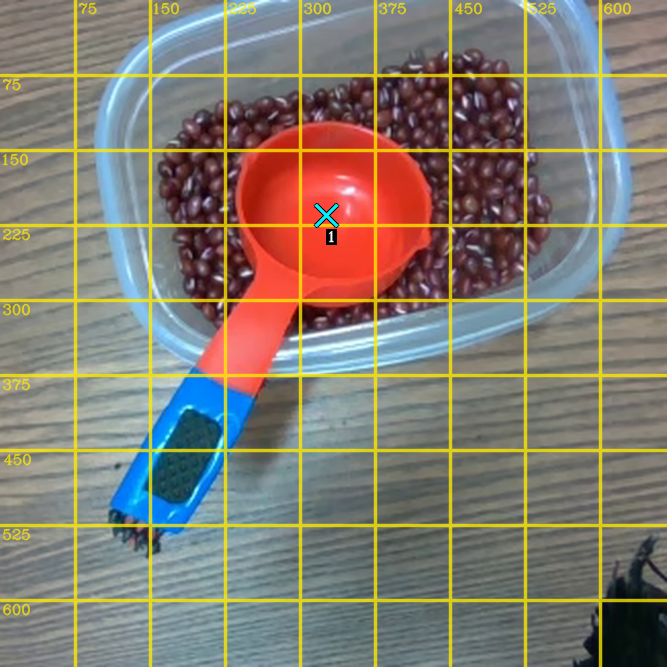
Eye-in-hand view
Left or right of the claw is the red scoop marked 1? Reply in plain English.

right

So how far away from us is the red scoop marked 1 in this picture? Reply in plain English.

It's roughly 24.0 centimetres from the lens.

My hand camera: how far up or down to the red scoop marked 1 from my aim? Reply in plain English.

You need 2.0 centimetres up.

